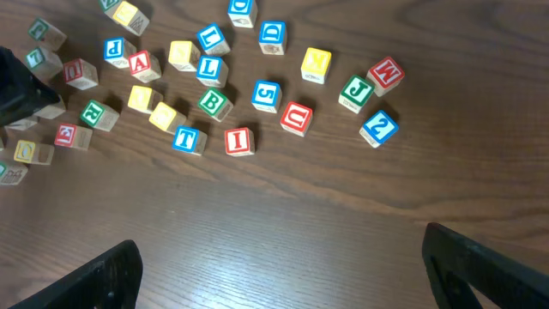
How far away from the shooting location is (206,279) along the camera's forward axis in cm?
35.2

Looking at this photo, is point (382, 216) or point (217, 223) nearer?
point (382, 216)

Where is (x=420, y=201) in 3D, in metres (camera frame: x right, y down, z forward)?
(0.175, 0.057, 0.325)

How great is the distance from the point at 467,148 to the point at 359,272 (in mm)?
192

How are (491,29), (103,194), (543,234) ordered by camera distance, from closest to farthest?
1. (543,234)
2. (491,29)
3. (103,194)

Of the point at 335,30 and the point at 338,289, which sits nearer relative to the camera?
the point at 338,289

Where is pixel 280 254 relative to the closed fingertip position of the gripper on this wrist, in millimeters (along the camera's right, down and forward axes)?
(11, 90, 247)

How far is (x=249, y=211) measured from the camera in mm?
355

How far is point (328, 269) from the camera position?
33.0cm

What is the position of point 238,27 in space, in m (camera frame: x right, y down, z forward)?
(-0.047, -0.178, 0.391)

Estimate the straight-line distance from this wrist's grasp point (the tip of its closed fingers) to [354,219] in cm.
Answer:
26.2

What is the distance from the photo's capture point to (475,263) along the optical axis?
0.227 ft

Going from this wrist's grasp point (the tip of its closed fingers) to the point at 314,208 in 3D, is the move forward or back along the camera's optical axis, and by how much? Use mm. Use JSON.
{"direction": "forward", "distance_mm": 248}

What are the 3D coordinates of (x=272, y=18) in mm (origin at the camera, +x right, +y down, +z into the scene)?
(1, -187, 385)

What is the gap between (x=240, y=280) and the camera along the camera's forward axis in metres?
0.345

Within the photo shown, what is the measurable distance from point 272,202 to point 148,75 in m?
0.246

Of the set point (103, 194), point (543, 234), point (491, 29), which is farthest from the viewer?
point (103, 194)

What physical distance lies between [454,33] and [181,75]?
14.30 inches

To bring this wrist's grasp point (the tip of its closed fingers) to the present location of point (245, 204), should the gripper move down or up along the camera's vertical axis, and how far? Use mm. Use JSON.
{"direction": "down", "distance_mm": 31}

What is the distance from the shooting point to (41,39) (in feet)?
1.346

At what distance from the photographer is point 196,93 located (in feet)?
1.276

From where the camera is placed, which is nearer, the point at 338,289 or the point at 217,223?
the point at 338,289

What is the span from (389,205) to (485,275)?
279 mm

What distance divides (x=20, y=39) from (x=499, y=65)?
70.5 centimetres

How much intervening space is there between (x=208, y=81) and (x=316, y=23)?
16.6 cm

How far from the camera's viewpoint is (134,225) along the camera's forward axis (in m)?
0.379

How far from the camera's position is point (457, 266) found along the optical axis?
0.076 metres
